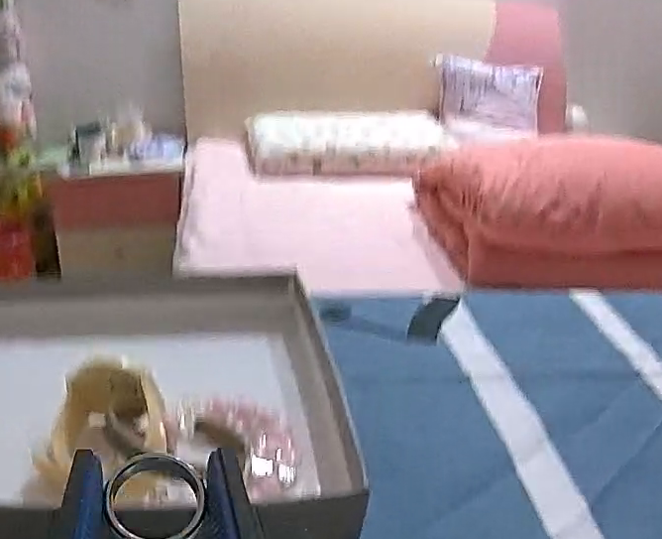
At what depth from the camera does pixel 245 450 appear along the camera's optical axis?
0.265 metres

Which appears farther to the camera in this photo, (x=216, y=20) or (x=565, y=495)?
(x=216, y=20)

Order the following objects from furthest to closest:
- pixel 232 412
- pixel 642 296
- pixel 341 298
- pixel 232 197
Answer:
pixel 232 197 → pixel 642 296 → pixel 341 298 → pixel 232 412

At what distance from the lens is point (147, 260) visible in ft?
6.359

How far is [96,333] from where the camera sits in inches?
14.40

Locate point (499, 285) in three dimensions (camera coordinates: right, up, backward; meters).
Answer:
(0.338, -0.026, -1.184)

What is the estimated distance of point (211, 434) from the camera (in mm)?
278

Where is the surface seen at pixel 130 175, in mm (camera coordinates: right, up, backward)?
(-615, 300, -1823)

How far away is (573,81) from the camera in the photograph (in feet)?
7.558

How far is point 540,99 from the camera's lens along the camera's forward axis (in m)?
2.189

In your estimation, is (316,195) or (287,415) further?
(316,195)

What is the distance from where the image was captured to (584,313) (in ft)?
1.439

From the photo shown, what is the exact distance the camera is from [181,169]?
6.087 feet

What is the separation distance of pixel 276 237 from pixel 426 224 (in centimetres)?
37.9

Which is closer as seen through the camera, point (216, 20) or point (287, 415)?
point (287, 415)

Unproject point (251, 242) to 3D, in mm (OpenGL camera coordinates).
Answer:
(-172, 58, -1322)

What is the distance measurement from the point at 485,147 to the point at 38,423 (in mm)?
1225

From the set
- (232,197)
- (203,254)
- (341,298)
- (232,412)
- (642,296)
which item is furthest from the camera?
(232,197)

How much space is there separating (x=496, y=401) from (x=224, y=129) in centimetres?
190.0

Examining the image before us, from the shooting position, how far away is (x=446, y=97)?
210.2 centimetres

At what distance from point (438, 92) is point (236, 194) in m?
0.961

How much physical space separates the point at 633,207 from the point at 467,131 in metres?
0.944

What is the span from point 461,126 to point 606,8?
0.980 metres
